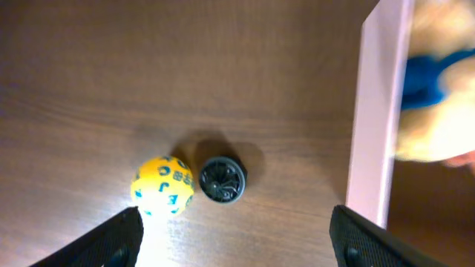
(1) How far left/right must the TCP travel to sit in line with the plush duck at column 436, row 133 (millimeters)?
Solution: Right by 134mm
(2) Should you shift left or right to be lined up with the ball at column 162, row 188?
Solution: Left
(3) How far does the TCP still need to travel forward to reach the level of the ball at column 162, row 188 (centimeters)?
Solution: 11.7cm
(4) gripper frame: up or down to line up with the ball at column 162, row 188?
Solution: Down
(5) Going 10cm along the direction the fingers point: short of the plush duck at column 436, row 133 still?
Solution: No
